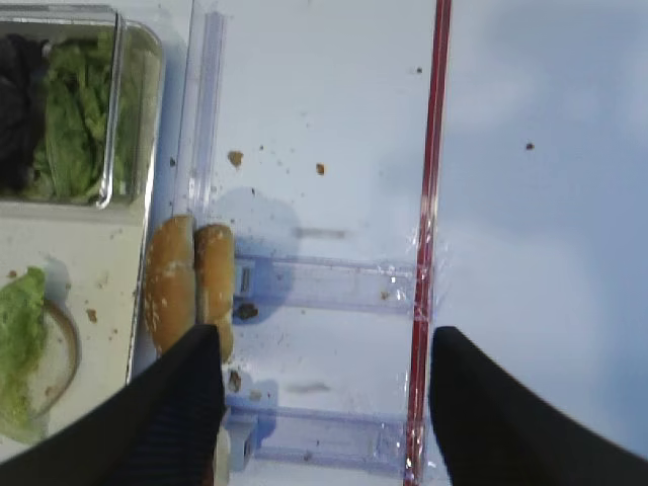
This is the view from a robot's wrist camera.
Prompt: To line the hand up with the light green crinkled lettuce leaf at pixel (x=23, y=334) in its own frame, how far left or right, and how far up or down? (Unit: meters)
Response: left 0.201 meters, down 0.114 meters

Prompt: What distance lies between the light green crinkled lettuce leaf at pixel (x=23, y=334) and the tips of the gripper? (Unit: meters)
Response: 0.296 meters

